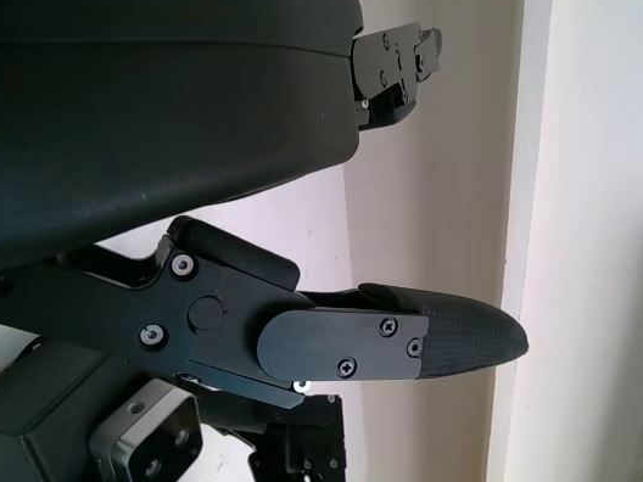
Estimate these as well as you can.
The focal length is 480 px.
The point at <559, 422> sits 30.5 inches from the camera.
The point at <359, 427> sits 31.1 inches from the camera.
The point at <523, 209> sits 22.1 inches from the camera.
